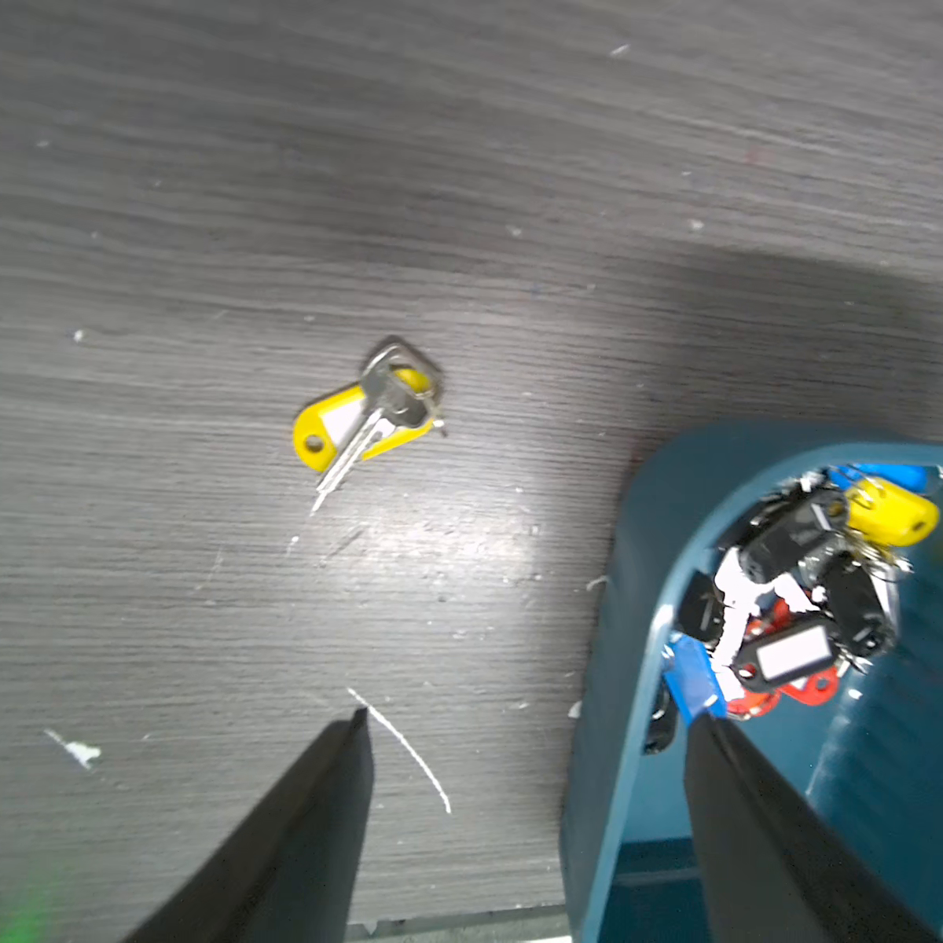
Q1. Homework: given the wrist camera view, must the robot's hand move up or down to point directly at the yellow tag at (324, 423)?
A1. Up

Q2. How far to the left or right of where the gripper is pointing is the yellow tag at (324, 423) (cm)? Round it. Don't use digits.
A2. Left by six centimetres

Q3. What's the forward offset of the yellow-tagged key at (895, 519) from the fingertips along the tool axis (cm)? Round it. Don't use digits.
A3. Twelve centimetres

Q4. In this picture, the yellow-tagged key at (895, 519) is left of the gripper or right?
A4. Right

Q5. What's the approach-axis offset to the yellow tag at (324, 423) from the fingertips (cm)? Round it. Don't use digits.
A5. Ten centimetres

